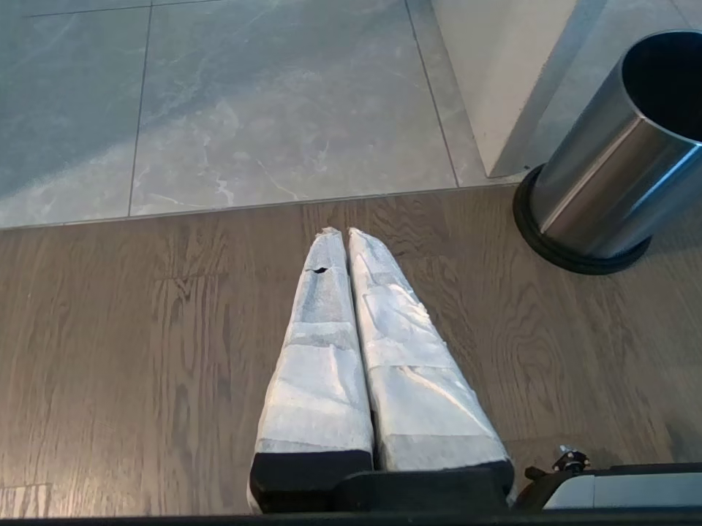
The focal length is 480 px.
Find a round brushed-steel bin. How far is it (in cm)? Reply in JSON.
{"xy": [574, 201], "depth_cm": 71.1}
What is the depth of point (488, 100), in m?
0.849
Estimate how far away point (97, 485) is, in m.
0.672
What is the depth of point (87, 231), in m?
0.859
